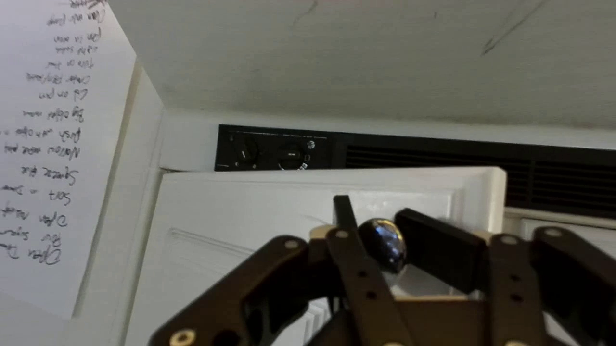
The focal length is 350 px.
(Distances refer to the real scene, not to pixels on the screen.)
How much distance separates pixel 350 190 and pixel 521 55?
147mm

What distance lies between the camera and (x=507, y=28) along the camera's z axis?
210 mm

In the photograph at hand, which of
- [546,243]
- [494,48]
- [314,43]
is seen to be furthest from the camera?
[314,43]

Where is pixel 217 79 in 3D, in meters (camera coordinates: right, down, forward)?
(-0.088, -0.091, 0.334)

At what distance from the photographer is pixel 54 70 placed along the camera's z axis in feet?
1.68

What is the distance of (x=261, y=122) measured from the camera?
0.36 meters

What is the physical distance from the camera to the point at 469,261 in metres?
0.10

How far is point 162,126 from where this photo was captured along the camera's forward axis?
0.43 meters

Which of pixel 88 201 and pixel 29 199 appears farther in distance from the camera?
pixel 29 199

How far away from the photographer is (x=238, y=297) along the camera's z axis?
0.308ft

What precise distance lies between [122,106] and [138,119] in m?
0.03

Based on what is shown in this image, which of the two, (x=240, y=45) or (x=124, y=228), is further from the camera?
(x=124, y=228)

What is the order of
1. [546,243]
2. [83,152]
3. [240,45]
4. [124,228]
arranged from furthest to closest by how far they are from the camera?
[83,152] → [124,228] → [240,45] → [546,243]

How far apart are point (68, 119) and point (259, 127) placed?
0.31 meters

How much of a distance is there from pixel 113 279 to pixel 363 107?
35.4 cm

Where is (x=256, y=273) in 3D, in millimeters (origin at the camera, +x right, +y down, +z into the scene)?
(-16, 29, 104)

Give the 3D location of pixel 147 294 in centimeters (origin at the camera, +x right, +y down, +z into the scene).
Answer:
(-18.3, 13.4, 39.6)

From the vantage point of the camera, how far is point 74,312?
1.417 feet

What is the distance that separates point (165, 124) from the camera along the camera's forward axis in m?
0.41

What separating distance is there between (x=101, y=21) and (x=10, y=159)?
0.800 ft

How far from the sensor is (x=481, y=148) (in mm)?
288

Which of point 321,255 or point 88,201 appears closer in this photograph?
point 321,255

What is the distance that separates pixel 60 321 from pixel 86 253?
0.292ft
